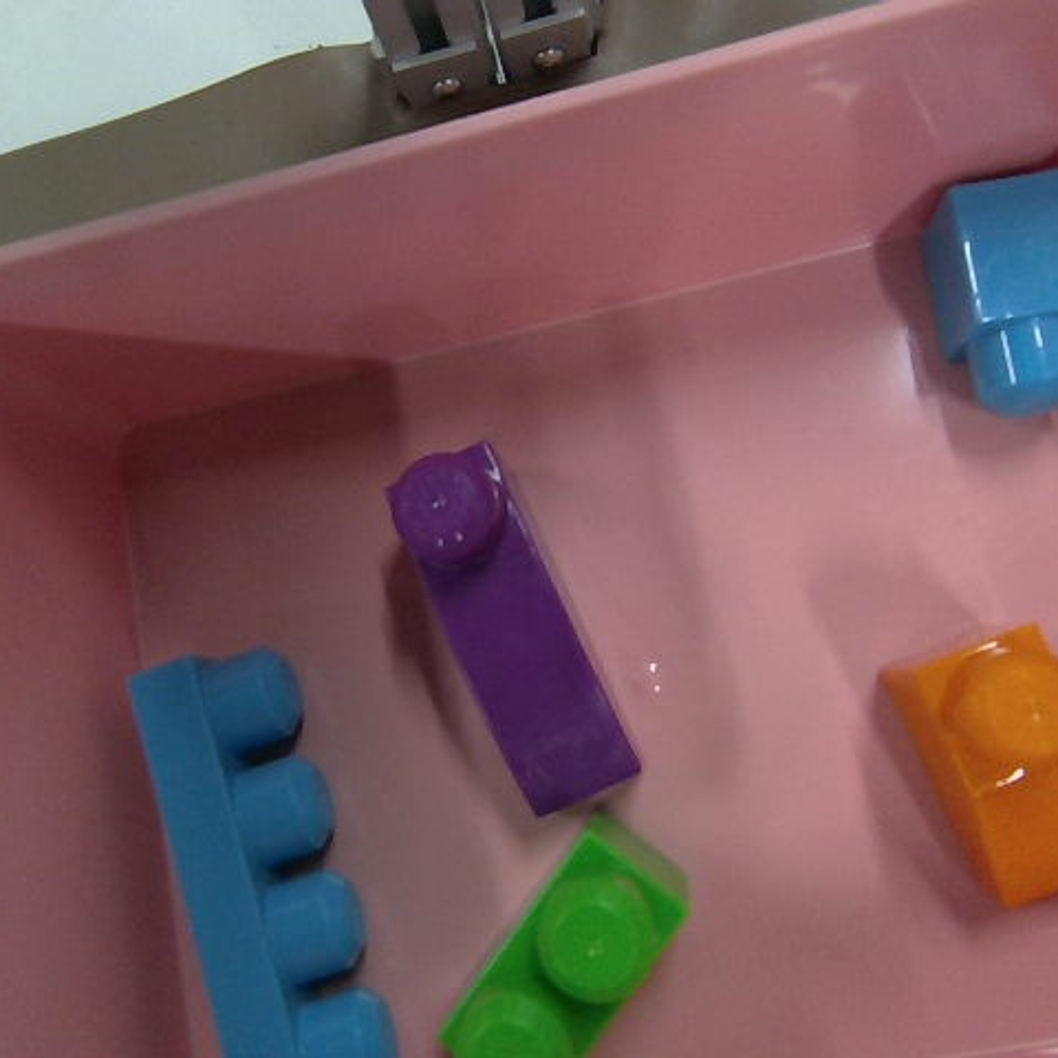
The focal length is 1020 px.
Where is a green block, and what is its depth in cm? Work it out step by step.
Pixel: (587, 942)
Opposite edges: (519, 927), (623, 1001)
Span in the image = sqrt((623 - 519)**2 + (1001 - 927)**2) = 128 px
Physical span ~ 3.3 cm
Depth = focal length * physical span / span in the image = 1020 * 3.3 / 128 = 26.3 cm
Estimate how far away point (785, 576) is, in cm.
28.8
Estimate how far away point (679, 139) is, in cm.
23.0
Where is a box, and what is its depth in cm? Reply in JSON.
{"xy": [133, 428], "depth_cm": 33.0}
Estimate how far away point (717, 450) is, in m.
0.30
